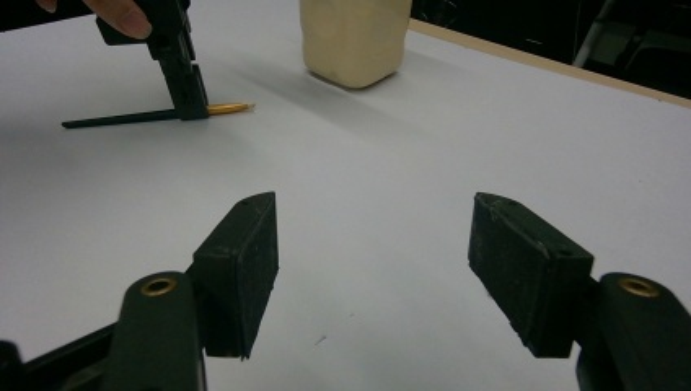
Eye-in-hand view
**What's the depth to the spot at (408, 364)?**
155 mm

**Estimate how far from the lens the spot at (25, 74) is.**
338 mm

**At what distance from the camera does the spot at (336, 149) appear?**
268 mm

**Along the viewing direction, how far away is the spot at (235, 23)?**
460 mm

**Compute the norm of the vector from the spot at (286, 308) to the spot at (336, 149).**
134 mm

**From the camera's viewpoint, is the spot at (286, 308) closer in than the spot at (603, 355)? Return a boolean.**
false

